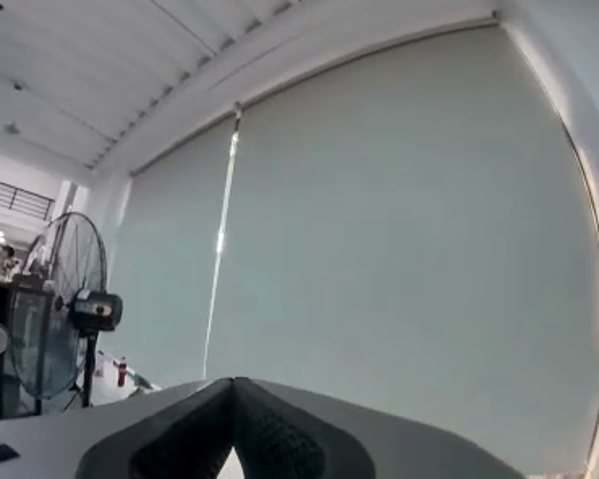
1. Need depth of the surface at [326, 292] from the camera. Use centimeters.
104.2
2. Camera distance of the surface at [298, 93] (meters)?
1.483
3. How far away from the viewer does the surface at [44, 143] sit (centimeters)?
204.7
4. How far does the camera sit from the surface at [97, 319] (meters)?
0.706
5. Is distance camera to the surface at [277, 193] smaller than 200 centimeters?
Yes.
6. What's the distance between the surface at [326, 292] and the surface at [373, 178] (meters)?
0.537
